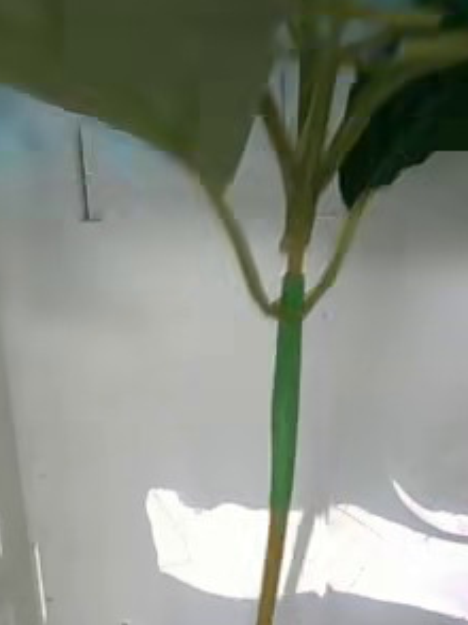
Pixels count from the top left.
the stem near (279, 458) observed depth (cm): 18.9
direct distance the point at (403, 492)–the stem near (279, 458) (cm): 2.7
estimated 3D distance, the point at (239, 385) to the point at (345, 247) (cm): 4.1
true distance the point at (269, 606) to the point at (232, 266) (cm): 8.2
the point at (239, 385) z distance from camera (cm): 19.1
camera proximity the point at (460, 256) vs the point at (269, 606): point at (460, 256)
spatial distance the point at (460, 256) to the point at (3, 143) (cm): 10.0
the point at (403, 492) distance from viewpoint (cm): 18.6
